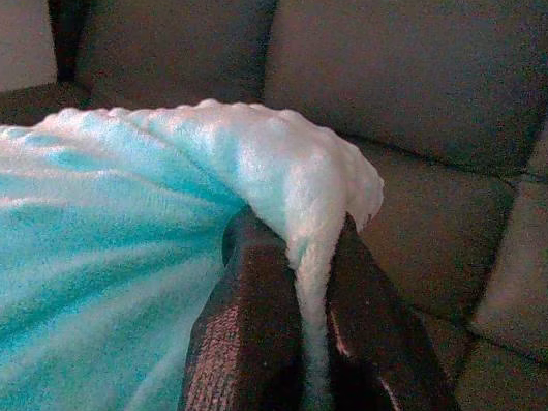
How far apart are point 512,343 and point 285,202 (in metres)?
0.660

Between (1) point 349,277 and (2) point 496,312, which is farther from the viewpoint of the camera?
(2) point 496,312

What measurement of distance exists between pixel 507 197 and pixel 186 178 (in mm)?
667

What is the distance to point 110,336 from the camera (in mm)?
83

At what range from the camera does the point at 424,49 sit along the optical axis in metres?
0.659

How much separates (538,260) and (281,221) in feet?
2.130

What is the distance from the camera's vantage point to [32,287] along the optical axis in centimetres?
8.3

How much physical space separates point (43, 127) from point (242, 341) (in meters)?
0.119

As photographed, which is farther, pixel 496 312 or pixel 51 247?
pixel 496 312

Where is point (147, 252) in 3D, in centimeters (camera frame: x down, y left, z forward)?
(1.1, 3.0, 9.8)

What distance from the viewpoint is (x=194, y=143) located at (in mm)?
107

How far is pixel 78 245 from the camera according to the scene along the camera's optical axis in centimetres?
9.3

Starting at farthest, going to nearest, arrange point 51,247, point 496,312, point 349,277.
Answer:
point 496,312 → point 51,247 → point 349,277

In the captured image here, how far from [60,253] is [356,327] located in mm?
67

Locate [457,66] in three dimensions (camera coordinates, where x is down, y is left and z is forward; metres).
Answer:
(-0.213, -0.281, 0.642)

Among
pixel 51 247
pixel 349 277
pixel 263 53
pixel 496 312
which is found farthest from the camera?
pixel 263 53

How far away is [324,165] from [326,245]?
0.021 meters

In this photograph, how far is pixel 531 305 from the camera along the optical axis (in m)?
0.600

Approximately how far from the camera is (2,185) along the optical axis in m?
0.101

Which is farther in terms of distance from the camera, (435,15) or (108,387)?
(435,15)

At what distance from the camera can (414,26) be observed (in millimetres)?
663

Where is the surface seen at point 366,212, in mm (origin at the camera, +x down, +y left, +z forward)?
(2, -25, 115)

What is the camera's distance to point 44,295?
0.273 ft
